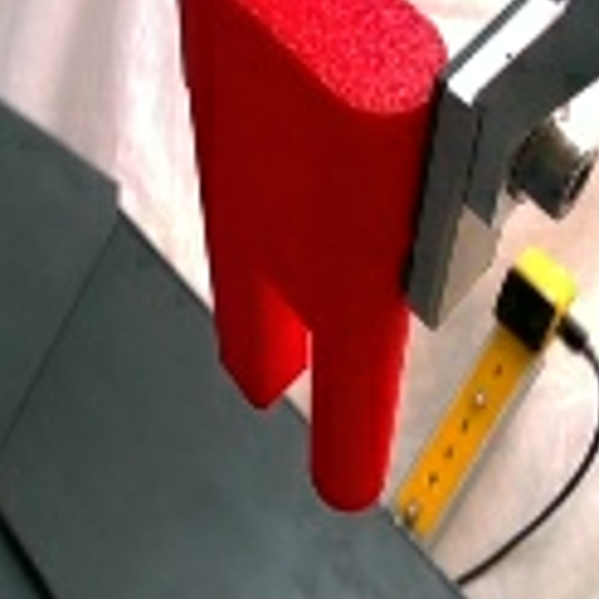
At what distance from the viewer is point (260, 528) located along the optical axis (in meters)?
0.506

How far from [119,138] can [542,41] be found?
710 mm

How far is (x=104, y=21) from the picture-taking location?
2.642 ft

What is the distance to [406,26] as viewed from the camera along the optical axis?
4.46 inches

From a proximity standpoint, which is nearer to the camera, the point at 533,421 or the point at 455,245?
the point at 455,245

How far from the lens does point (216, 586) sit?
18.82 inches

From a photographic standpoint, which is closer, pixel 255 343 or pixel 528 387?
pixel 255 343

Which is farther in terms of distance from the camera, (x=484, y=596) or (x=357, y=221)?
(x=484, y=596)

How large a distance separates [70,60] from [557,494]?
0.585 m

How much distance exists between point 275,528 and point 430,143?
419 mm

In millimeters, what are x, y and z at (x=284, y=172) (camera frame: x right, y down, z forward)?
(-2, -16, 127)

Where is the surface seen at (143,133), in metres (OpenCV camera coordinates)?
(-0.156, -0.124, 0.760)

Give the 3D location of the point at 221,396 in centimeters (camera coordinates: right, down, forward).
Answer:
(-5.7, 5.4, 55.9)

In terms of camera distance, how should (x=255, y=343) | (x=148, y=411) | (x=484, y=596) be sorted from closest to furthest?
1. (x=255, y=343)
2. (x=148, y=411)
3. (x=484, y=596)

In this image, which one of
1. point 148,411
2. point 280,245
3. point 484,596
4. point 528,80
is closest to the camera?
point 528,80

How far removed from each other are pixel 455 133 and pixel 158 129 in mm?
676

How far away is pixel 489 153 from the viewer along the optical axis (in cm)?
10.6

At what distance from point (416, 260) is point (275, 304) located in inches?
1.99

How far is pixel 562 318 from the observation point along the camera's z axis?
55.0 cm

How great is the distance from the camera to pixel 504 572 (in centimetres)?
59.1

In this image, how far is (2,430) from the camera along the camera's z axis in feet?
1.662

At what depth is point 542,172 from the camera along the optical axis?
0.108 m
